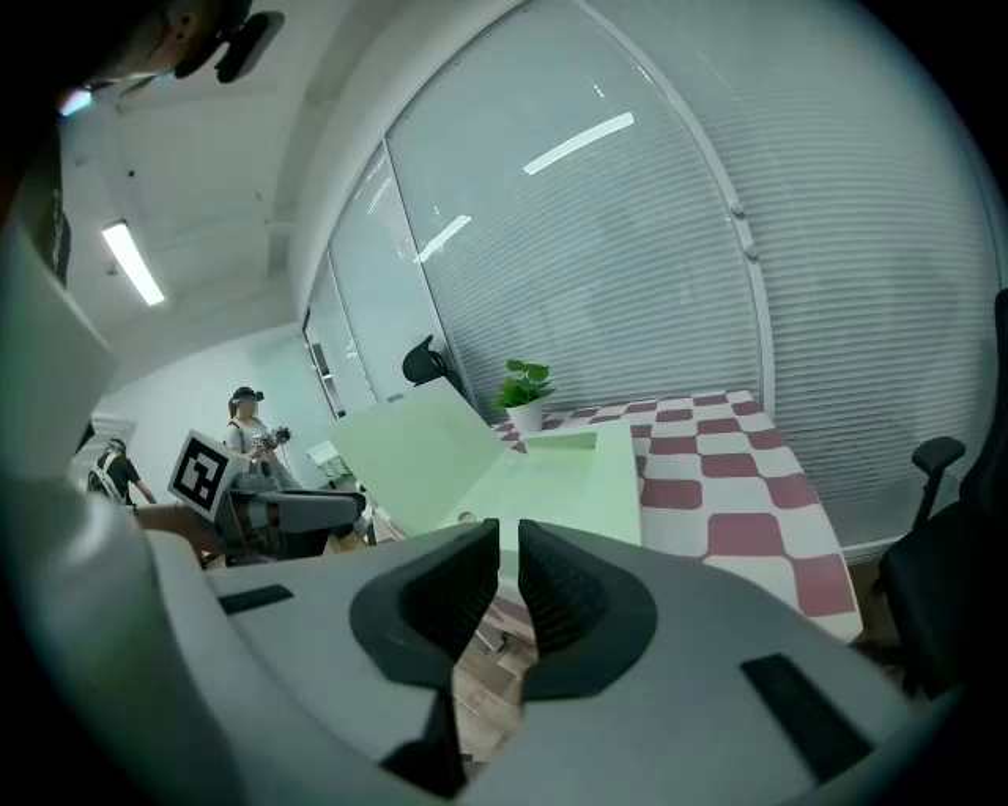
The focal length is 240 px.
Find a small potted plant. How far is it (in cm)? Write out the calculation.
Location: (523, 392)
Edge pixels: (515, 425), (532, 365)
Size in pixels = sqrt((532 - 515)**2 + (425 - 365)**2) = 62 px
Actual size ~ 18.2 cm
Distance from the camera = focal length * actual size / size in pixels = 240 * 18.2 / 62 = 70.5 cm
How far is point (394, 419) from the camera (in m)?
0.40
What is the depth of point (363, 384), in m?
1.82
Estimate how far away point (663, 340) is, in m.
0.57
